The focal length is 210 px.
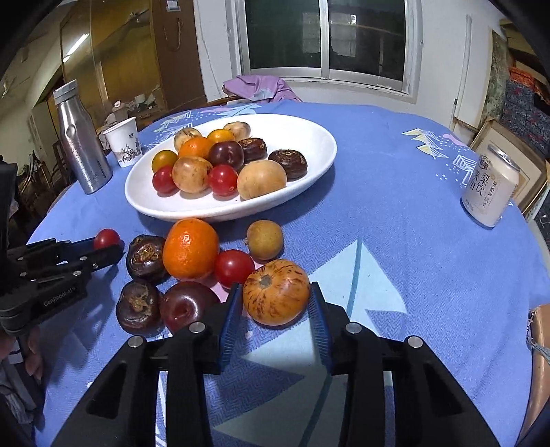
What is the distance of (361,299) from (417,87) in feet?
4.612

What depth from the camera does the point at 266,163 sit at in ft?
0.570

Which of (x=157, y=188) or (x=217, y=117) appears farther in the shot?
(x=217, y=117)

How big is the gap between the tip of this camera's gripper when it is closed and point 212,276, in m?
0.052

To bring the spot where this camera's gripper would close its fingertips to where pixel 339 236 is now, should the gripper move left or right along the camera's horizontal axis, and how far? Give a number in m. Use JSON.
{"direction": "right", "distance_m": 0.052}

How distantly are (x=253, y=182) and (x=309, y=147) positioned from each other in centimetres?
11.9

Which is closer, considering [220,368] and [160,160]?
[220,368]

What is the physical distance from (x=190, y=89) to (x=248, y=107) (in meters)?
0.964

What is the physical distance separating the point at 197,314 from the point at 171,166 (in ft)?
0.566

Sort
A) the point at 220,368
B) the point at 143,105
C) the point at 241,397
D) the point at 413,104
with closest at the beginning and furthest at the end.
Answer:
1. the point at 220,368
2. the point at 241,397
3. the point at 413,104
4. the point at 143,105

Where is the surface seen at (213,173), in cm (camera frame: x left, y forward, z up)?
(5.8, 18.6, 5.7)

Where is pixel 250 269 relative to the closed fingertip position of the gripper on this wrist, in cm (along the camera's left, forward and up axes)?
(1.8, 0.6, 1.4)

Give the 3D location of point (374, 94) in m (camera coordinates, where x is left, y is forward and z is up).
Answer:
(-0.586, 0.962, 0.834)

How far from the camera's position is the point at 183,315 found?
0.098 m

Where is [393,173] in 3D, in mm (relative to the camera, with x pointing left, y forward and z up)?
(-150, 235, 78)

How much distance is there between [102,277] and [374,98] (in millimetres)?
1411

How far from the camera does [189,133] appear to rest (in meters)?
0.261

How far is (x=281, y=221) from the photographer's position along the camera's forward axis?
18.5 cm

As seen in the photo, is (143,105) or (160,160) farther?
(143,105)

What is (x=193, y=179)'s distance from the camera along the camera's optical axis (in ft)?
0.606

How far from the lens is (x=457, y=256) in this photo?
0.477 feet

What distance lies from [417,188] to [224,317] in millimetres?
254

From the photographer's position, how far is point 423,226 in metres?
0.174

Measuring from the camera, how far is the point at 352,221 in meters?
0.181

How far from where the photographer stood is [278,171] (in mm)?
173

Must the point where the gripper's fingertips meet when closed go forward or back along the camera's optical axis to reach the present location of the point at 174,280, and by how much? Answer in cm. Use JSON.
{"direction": "forward", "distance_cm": 2.1}

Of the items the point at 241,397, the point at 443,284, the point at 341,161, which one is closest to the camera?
the point at 241,397
